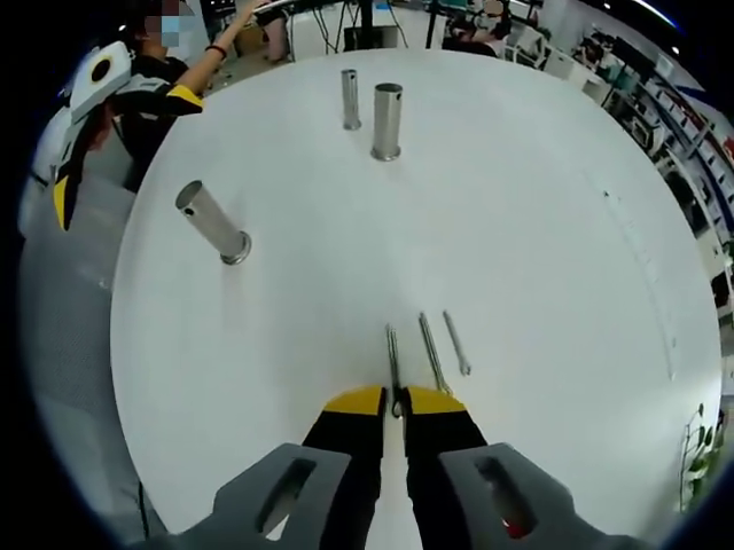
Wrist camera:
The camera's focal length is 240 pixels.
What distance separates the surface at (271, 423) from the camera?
Approximately 4.4 in.

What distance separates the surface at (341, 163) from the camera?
Approximately 7.3 in.

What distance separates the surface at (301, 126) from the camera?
Approximately 8.2 in.

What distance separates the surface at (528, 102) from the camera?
Approximately 10.6 in.

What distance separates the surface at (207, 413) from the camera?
Approximately 4.3 in.

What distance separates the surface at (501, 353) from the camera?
Approximately 5.2 in.

